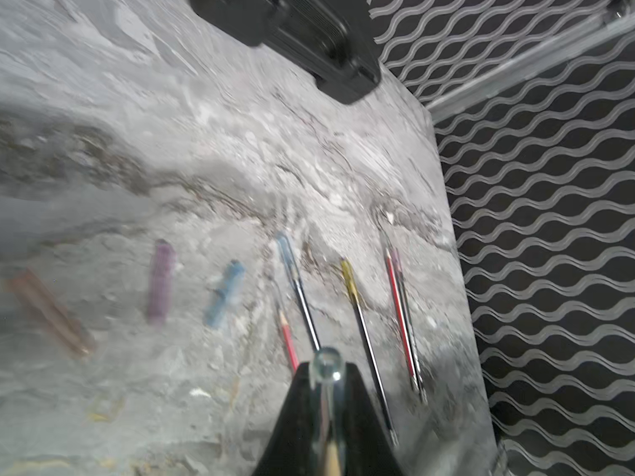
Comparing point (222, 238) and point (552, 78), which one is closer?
point (222, 238)

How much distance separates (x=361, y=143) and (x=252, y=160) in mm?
207

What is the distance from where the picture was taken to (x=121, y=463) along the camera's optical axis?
0.521 feet

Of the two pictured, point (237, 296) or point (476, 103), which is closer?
point (237, 296)

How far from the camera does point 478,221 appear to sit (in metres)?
0.65

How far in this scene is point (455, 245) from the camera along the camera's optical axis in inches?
24.66

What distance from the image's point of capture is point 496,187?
2.072 feet

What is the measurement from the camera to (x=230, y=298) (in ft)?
0.72

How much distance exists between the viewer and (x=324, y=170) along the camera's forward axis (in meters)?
0.34

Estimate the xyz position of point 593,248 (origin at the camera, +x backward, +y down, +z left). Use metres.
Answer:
(-0.501, 0.018, -0.512)

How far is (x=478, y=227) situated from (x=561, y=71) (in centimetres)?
35.2

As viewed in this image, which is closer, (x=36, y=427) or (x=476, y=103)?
(x=36, y=427)

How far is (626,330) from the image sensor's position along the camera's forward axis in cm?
46.2

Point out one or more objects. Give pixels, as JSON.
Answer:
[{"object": "clear protective cover", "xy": [326, 365]}]

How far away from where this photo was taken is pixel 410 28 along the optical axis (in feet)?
1.71

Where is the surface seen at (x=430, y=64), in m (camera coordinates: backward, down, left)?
(-0.607, -0.367, -0.255)

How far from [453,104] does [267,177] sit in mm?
661
